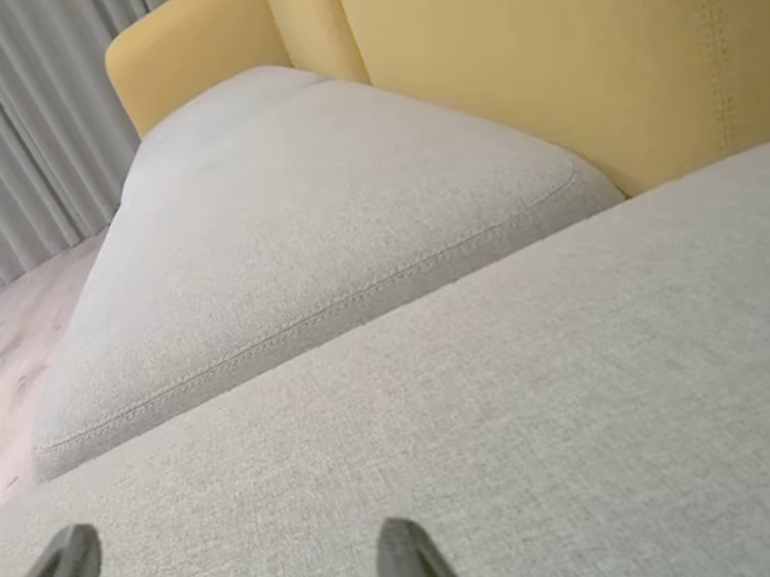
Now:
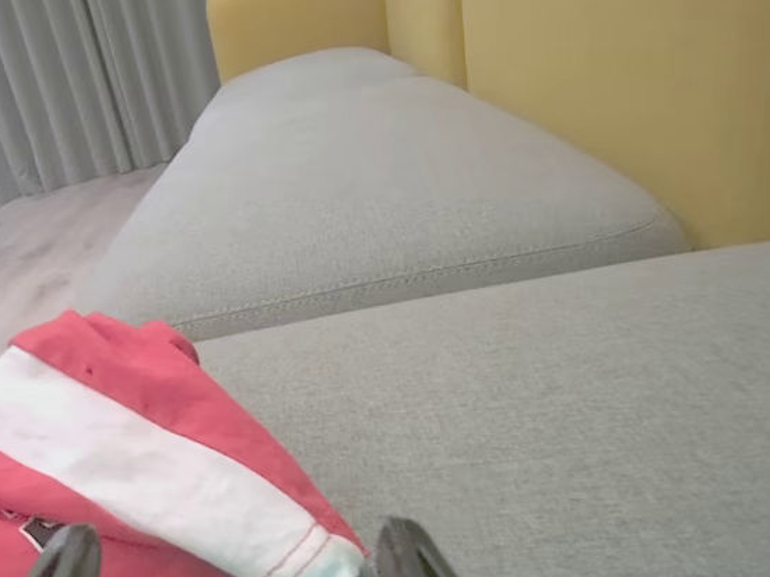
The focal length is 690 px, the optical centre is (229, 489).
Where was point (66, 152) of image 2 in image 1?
[15, 242]
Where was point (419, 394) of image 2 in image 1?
[361, 449]
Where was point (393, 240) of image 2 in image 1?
[323, 268]
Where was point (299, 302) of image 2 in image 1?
[249, 352]
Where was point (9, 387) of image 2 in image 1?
moved
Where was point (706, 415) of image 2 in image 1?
[645, 406]
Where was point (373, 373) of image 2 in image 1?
[315, 434]
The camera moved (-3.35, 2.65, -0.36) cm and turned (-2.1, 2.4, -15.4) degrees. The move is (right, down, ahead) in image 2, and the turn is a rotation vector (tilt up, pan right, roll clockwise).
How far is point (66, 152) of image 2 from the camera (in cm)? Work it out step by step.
Match in image 1: (15, 242)
Lens distortion: small
Without the rotation = (15, 242) rotated by (2.1, -2.4, 15.4) degrees = (59, 157)
Disparity in x = 59 - 66 = -7 px, too small to triangulate
Estimated depth ≈ 348.7 cm
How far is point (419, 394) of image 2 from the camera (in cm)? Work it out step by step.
Match in image 1: (361, 449)
Lens distortion: small
Without the rotation = (361, 449) rotated by (2.1, -2.4, 15.4) degrees = (341, 457)
Disparity in x = 341 - 419 = -78 px
Pixels from centre = 341 - 229 = 112 px
Depth = (focal length · move right - pixels from centre · move ahead) / disparity = (690 · (-3.35) - 112 · (-0.36)) / (-78) = (-2311.5 - (-40.32)) / (-78) = -2271.18 / (-78) = 29.1 cm
